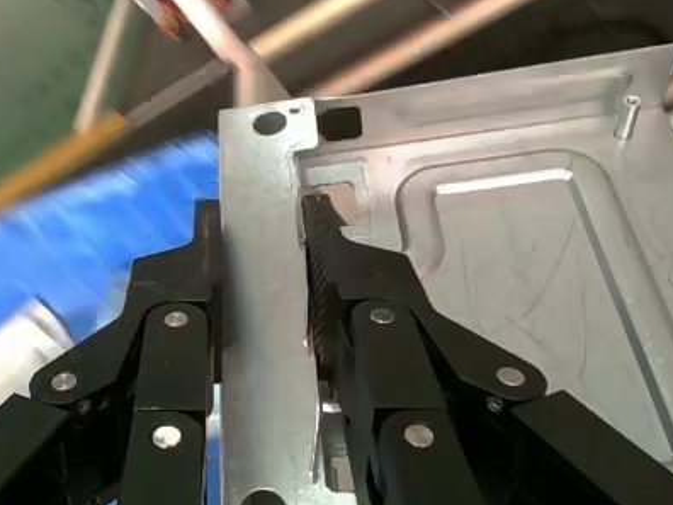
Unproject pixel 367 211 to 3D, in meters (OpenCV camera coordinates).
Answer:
(0.008, -0.011, 0.203)

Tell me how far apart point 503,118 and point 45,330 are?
1.148ft

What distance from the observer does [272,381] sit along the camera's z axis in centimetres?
14.1

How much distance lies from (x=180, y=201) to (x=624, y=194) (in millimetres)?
249

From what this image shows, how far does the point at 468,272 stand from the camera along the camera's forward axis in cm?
19.7

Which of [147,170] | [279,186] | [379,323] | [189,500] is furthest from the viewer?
[147,170]

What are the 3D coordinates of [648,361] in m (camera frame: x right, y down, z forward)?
(0.070, 0.025, 0.183)

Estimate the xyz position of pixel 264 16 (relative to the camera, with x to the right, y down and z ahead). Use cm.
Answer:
(-9.9, -32.2, 99.1)

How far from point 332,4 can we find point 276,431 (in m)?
0.85

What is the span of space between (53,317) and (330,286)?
376mm

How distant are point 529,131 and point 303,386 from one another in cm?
11.4

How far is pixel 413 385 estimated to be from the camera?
107mm

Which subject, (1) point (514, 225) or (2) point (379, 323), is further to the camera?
(1) point (514, 225)

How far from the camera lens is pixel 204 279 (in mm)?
134

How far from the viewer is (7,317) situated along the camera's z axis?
47.5cm

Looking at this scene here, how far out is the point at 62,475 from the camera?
0.321ft

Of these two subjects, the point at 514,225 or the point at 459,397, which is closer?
the point at 459,397

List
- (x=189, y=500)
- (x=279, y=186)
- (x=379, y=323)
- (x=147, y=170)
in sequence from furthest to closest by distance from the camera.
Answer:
(x=147, y=170) > (x=279, y=186) > (x=379, y=323) > (x=189, y=500)

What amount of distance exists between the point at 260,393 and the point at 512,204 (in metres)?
0.10

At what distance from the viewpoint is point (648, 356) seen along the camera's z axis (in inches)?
7.24

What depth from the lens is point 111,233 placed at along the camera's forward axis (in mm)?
420

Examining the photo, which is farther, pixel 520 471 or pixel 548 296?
pixel 548 296

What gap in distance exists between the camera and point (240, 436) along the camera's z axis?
134 millimetres
